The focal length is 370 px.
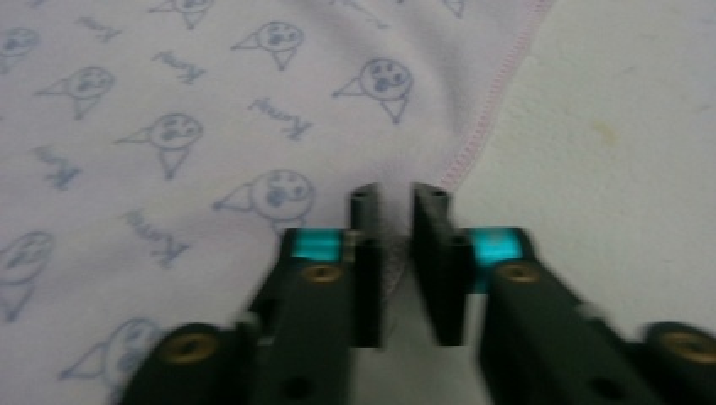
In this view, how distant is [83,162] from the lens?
0.14m

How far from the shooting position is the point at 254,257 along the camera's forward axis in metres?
0.12

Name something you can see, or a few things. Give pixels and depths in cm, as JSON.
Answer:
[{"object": "stitched hem", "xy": [473, 137], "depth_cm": 12.9}]

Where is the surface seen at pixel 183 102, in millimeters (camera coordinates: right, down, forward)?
(-70, -40, 147)

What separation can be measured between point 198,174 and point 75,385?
0.232 feet

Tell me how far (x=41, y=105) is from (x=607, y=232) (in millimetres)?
217

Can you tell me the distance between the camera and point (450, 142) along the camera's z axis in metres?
0.13

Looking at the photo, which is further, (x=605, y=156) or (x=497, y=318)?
(x=605, y=156)

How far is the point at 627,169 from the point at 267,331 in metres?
0.12

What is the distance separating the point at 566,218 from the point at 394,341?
65 mm

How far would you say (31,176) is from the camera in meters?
0.14

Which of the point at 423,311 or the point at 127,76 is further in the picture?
the point at 127,76

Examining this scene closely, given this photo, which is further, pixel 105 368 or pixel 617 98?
pixel 617 98

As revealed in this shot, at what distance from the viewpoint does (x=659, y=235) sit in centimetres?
10.9

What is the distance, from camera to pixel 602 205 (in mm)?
114

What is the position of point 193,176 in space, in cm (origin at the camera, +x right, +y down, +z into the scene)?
(-5.8, -0.9, 13.0)

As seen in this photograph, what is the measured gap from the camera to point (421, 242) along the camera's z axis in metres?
0.09

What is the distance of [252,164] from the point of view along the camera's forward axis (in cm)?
13.1
